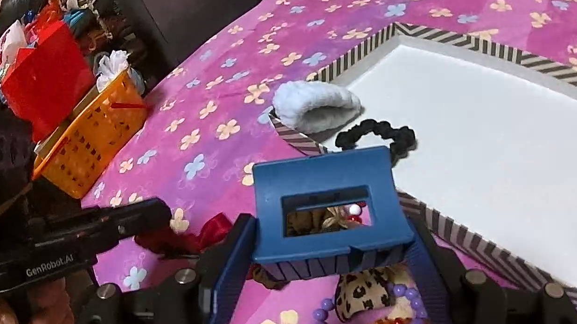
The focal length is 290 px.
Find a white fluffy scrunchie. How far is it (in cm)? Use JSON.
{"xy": [310, 107], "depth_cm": 25.6}
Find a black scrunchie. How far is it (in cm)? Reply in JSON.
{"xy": [403, 137], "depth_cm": 24.2}
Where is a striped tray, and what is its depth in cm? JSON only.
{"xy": [515, 267], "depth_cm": 13.1}
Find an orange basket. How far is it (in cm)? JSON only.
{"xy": [95, 137], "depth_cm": 42.6}
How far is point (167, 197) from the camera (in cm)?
32.6
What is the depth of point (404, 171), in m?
0.242
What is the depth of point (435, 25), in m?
0.408
